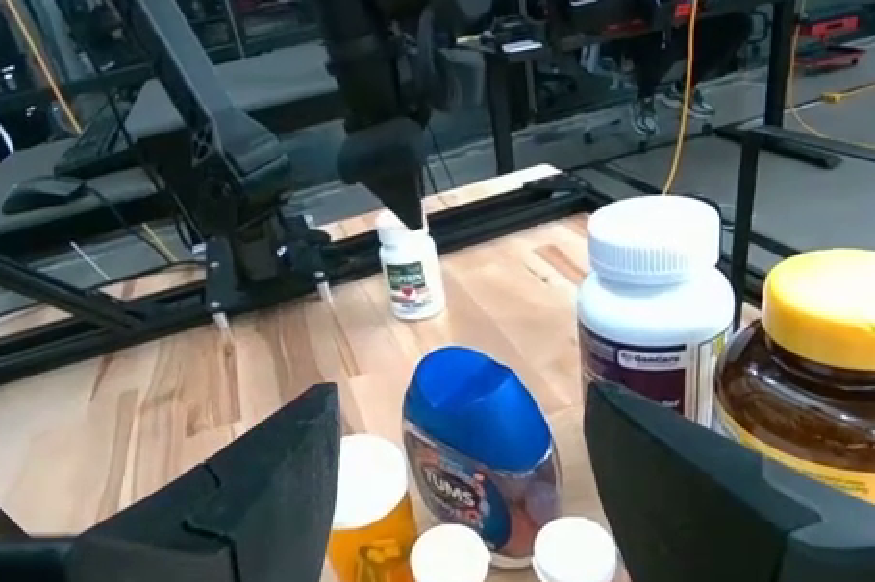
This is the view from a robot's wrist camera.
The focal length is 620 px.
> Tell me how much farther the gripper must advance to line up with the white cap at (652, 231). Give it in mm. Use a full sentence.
To be level with the white cap at (652, 231), the gripper must still advance 140mm.
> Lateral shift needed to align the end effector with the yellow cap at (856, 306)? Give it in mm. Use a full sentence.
The left-right offset of the yellow cap at (856, 306) with respect to the end effector is 109mm right.
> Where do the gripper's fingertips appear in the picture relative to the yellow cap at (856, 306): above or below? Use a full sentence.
The gripper's fingertips appear below the yellow cap at (856, 306) in the picture.
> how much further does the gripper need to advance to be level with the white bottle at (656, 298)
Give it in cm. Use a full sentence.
The white bottle at (656, 298) lies ahead of the gripper tips, along the gripper axis, by 13.2cm.
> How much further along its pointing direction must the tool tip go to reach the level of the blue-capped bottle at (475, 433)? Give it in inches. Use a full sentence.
Projected onto the approach axis, the distance from the fingertips to the blue-capped bottle at (475, 433) comes to 4.1in.
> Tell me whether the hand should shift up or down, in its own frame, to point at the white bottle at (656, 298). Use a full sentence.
In the gripper's frame, pointing straight at the white bottle at (656, 298) requires the gripper to move down.
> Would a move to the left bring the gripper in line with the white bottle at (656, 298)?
no
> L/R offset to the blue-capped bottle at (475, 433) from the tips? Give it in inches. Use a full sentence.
Lining my fingers up with the blue-capped bottle at (475, 433) takes a sideways move of 0.5in right.
